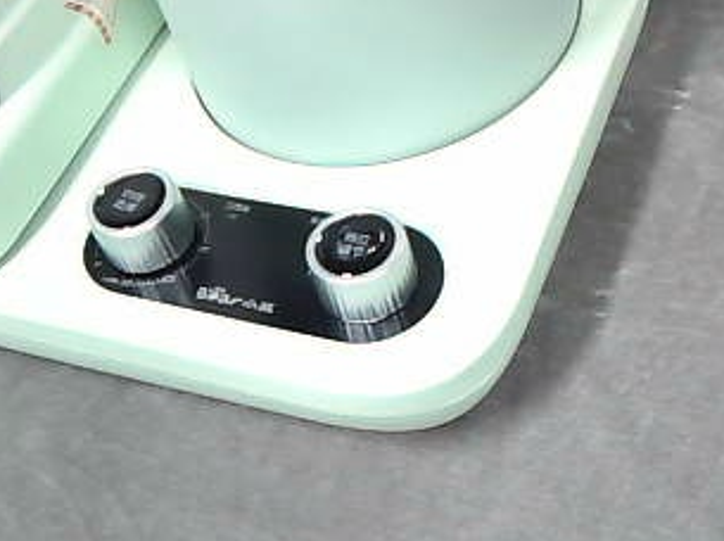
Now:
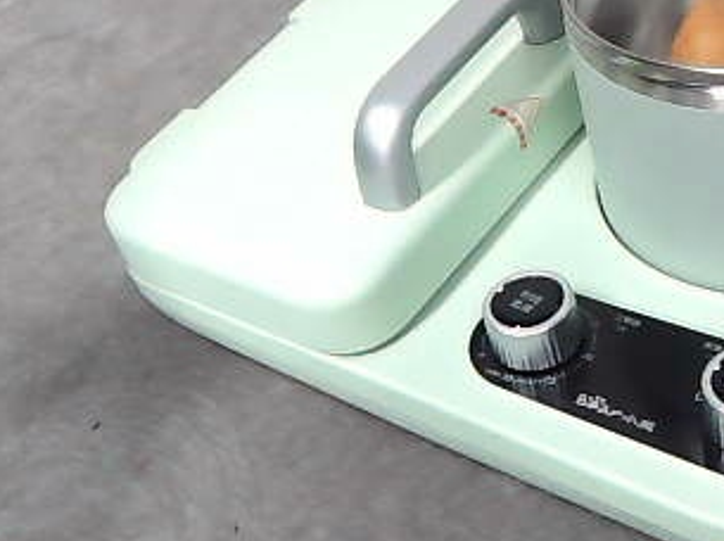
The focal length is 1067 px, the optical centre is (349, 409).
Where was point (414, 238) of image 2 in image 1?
[2, 149]
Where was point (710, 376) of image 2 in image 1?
[314, 248]
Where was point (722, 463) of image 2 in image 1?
[340, 332]
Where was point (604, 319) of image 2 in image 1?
[213, 209]
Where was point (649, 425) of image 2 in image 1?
[269, 307]
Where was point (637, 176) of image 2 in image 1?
[216, 57]
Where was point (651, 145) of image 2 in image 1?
[220, 22]
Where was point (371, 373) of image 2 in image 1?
out of view
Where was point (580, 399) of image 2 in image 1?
[200, 293]
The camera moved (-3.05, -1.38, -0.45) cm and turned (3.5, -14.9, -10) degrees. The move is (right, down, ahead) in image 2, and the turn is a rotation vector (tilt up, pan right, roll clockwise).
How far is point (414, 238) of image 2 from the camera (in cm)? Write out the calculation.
In image 1: (2, 149)
Lens distortion: small
Corrected for the turn = (2, 149) rotated by (-3.5, 14.9, 10) degrees = (334, 197)
Disparity in x = 334 - 414 = -80 px
Pixels from centre = 334 - 349 = -15 px
Depth = (focal length × move right - pixels from centre × move ahead) / disparity = (1067 × (-3.05) - (-15) × (-0.45)) / (-80) = (-3254.35 - 6.75) / (-80) = -3261.1 / (-80) = 40.8 cm
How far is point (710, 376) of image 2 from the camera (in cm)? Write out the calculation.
In image 1: (314, 248)
Lens distortion: small
Corrected for the turn = (314, 248) rotated by (-3.5, 14.9, 10) degrees = (617, 331)
Disparity in x = 617 - 710 = -93 px
Pixels from centre = 617 - 349 = 268 px
Depth = (focal length × move right - pixels from centre × move ahead) / disparity = (1067 × (-3.05) - 268 × (-0.45)) / (-93) = (-3254.35 - (-120.6)) / (-93) = -3133.75 / (-93) = 33.7 cm
